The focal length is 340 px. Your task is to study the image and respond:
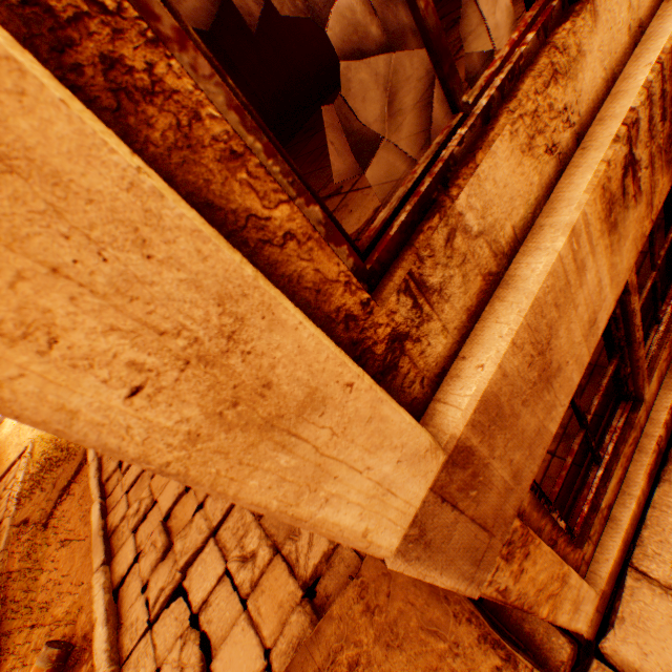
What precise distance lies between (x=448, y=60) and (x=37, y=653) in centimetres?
1299

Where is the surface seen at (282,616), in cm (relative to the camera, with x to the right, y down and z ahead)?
(-71, 376, 449)

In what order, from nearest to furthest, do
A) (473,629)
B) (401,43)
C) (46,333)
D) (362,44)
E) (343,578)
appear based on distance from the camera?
(46,333) → (473,629) → (343,578) → (401,43) → (362,44)

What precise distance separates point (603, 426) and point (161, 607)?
24.1ft

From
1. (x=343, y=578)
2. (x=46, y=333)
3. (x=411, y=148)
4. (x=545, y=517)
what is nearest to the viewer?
(x=46, y=333)

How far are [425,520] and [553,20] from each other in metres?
1.69

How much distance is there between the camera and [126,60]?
47 centimetres

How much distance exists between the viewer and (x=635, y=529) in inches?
121

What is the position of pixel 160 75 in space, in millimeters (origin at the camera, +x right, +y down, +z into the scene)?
(-258, -383, 493)

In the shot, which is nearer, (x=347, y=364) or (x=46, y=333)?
(x=46, y=333)

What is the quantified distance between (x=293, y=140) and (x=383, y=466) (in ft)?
20.1

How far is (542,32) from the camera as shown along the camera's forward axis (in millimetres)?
1130

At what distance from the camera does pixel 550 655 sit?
2.90 meters

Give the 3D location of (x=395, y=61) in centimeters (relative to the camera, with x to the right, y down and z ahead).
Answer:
(80, -368, 450)

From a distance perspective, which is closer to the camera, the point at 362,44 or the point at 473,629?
the point at 473,629

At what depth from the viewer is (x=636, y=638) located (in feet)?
8.85

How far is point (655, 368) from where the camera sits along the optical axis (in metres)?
2.97

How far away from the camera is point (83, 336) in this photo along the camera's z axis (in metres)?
0.40

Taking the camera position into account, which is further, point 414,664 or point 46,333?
point 414,664

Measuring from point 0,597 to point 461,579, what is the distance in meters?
17.4

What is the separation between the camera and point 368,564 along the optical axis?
3787 mm

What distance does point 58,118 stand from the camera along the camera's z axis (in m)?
0.35

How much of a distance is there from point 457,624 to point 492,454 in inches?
118
